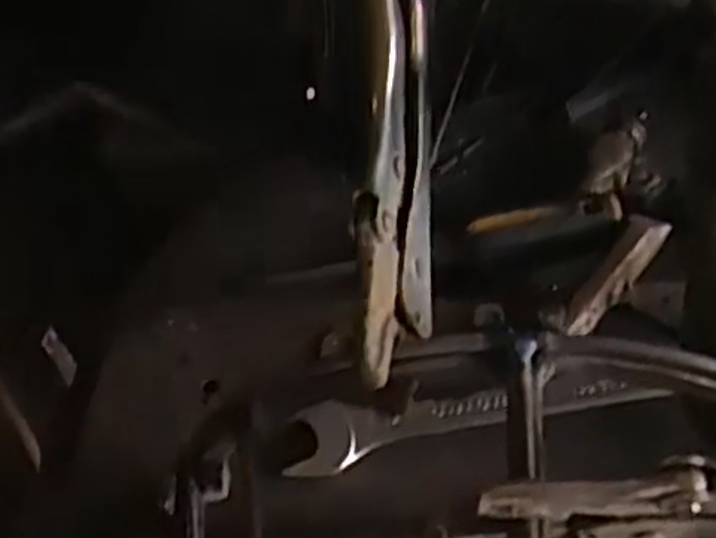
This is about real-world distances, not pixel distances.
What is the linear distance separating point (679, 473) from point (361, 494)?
166mm

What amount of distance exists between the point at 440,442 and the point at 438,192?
159 mm

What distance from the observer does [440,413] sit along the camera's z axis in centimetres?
39.3

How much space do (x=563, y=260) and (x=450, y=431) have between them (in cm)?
11.2

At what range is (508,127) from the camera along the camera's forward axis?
526 millimetres

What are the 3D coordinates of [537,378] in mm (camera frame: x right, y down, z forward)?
(54, 33, 285)

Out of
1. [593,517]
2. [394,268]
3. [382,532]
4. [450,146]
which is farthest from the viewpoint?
[450,146]

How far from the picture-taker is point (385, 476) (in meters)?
0.384

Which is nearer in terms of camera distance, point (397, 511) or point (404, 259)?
point (404, 259)

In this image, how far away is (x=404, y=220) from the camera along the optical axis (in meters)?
0.315

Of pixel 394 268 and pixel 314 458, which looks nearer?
pixel 394 268

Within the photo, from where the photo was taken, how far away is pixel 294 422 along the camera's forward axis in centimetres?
39.2

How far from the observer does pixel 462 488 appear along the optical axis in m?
0.370

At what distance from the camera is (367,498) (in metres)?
0.381

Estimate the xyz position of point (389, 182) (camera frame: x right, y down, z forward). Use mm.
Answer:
(10, -28, 302)

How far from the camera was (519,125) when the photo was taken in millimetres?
524

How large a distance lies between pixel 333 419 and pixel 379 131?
141 mm

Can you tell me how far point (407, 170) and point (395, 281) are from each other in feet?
0.132

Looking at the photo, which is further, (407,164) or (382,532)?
(382,532)

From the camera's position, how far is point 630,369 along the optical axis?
11.39 inches

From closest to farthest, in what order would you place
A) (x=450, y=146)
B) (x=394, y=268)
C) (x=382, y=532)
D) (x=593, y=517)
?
(x=593, y=517)
(x=394, y=268)
(x=382, y=532)
(x=450, y=146)

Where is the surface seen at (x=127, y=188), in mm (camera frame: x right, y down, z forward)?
(-237, -83, 970)

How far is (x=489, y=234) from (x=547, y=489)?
21.0cm
